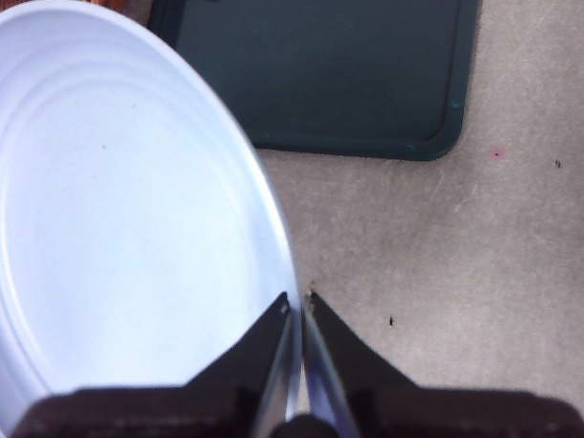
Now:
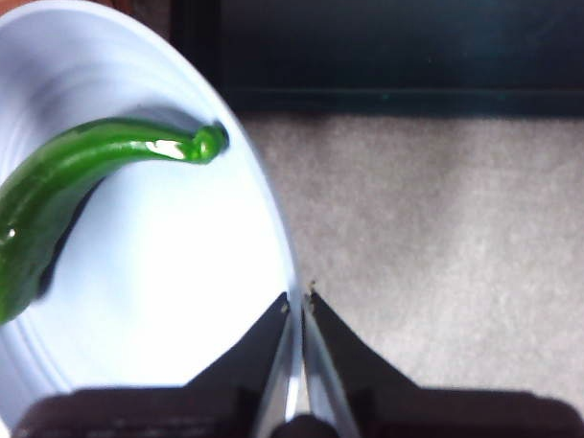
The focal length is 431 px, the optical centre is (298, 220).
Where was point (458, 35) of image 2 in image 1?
[309, 107]
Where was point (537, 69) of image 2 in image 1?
[347, 128]
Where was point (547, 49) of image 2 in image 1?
[352, 118]
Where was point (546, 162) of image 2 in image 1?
[350, 178]
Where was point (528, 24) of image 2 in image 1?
[343, 105]
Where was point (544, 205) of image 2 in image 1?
[349, 201]
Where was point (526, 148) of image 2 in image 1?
[341, 169]
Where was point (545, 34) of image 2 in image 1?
[351, 111]
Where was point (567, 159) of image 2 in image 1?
[361, 176]
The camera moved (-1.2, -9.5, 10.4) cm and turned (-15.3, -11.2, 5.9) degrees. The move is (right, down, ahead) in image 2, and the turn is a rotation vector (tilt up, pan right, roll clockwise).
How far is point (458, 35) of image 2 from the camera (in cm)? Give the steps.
Same point in image 1: (309, 107)
Lens distortion: small
Without the rotation = (309, 107) rotated by (15.3, 11.2, -5.9) degrees = (382, -39)
Shift in x = 382 − 458 = -76 px
Pixels from centre = 382 − 298 = 84 px
Depth = (focal length × move right − pixels from centre × move ahead) ÷ shift = (431 × (-1.2) − 84 × 10.4) ÷ (-76) = (-517.2 − 873.6) ÷ (-76) = -1390.8 ÷ (-76) = 18.3 cm
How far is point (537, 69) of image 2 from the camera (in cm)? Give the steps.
Same point in image 1: (347, 128)
Lens distortion: small
Without the rotation = (347, 128) rotated by (15.3, 11.2, -5.9) degrees = (428, -21)
Shift in x = 428 − 537 = -109 px
Pixels from centre = 428 − 298 = 130 px
Depth = (focal length × move right − pixels from centre × move ahead) ÷ shift = (431 × (-1.2) − 130 × 10.4) ÷ (-109) = (-517.2 − 1352) ÷ (-109) = -1869.2 ÷ (-109) = 17.1 cm
